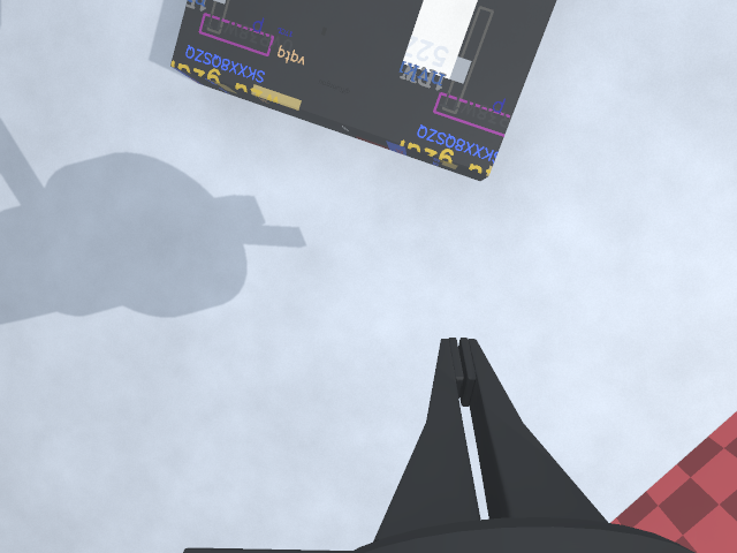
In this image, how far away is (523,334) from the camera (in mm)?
247

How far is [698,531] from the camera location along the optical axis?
1.487ft

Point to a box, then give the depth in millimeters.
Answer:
(374, 67), 209 millimeters

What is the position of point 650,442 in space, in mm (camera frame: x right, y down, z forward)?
(156, 92, 247)

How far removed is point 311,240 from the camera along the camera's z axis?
9.99 inches

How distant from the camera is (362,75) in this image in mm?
210

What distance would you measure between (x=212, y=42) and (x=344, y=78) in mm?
68

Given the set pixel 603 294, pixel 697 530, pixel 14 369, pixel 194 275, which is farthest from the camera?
pixel 697 530

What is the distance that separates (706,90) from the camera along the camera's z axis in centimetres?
22.2

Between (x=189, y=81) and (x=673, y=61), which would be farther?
(x=189, y=81)

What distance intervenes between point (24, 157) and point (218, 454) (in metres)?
0.215

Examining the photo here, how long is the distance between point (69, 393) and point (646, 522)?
1.946 ft

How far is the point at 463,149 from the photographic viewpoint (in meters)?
0.209

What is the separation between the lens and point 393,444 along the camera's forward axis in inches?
10.38

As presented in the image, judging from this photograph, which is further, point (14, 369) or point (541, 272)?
point (14, 369)

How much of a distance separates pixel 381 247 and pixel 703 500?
48.5 centimetres

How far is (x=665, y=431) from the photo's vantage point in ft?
0.804

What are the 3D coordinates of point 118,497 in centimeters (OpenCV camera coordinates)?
(-16.3, 14.3, 28.9)
